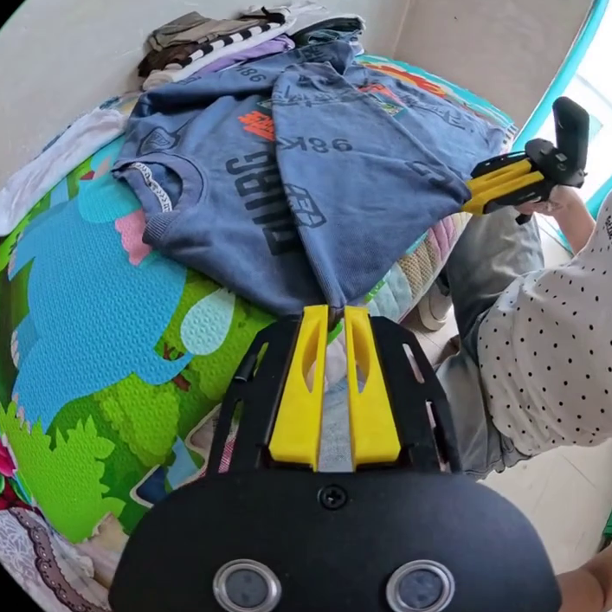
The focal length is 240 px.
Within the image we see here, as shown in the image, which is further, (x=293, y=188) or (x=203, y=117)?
(x=203, y=117)

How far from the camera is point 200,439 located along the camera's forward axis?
16.2cm

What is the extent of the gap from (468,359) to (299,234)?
1.216 feet

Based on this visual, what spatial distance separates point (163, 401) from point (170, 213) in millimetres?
173

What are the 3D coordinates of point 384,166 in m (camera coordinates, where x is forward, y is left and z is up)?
(0.264, -0.094, 0.175)

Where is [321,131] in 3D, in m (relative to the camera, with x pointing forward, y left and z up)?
(0.292, -0.015, 0.246)

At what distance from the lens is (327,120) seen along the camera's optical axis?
0.308 meters

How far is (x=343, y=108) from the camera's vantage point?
0.329 metres

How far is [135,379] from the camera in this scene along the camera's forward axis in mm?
173

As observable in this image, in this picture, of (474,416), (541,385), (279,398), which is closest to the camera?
(279,398)

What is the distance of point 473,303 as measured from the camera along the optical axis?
0.470m

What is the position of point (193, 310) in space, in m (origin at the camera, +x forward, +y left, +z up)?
(0.201, 0.098, -0.004)

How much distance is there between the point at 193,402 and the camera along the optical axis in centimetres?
17.2

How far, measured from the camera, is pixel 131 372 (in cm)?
17.4

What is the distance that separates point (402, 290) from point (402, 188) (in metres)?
0.122

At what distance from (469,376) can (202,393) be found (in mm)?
397

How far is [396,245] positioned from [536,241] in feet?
1.621

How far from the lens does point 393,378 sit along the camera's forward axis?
7.9 cm

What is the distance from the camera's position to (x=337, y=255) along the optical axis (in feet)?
0.711

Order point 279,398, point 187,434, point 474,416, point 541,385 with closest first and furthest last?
point 279,398 → point 187,434 → point 541,385 → point 474,416

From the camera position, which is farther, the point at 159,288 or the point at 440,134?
the point at 440,134

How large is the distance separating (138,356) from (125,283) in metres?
0.078

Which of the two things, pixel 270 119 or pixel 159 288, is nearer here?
pixel 159 288
